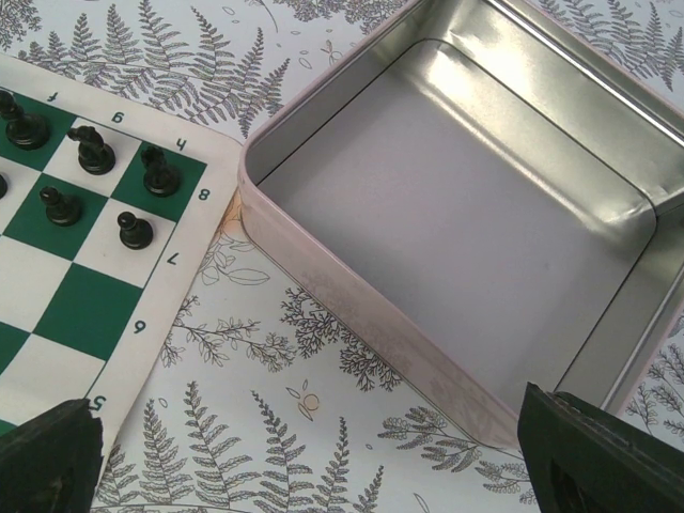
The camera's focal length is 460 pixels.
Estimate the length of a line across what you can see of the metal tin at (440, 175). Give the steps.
True size ≈ 18.6 cm
Endpoints: (313, 84), (664, 336)
Apparent size = √((664 − 313)² + (336 − 84)²) = 432 px
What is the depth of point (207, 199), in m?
0.24
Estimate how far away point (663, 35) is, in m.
0.32
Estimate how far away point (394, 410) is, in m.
0.22
